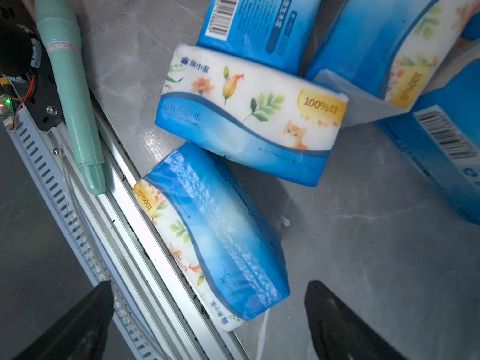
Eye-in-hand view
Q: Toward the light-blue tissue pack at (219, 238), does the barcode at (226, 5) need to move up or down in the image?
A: down
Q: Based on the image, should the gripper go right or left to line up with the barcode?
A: right
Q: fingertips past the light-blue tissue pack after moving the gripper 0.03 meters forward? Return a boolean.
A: false
